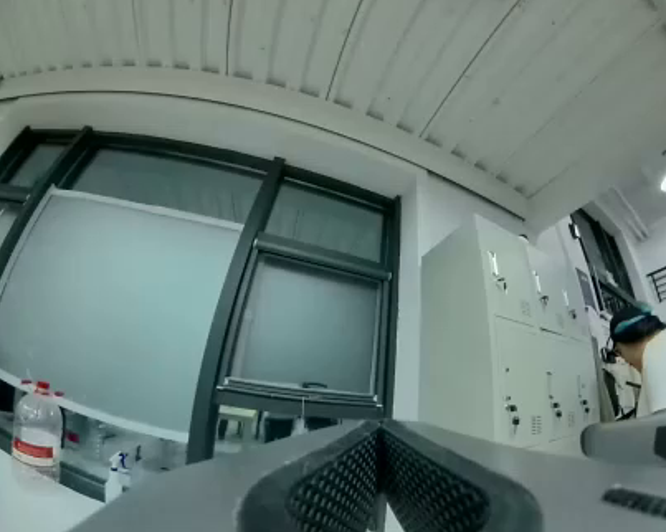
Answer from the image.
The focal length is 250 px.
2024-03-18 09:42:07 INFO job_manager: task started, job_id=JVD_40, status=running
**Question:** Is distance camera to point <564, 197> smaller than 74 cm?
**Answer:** No.

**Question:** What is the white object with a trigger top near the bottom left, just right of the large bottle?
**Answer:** A spray bottle

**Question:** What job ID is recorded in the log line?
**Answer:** The job ID recorded is JVD_40.

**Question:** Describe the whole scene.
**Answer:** This is an indoor room with a pale ribbed ceiling and large dark-framed windows on the left. Light-coloured metal lockers stand on the right, with a person in a dark cap partly visible beyond them. Bottles sit at the lower left, and dark gripper fingers with a textured surface fill the bottom of the view.

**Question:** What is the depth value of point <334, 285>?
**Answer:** 152 cm.

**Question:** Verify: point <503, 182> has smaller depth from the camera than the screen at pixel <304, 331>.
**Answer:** No.

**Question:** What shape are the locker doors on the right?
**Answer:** The locker doors are rectangular.

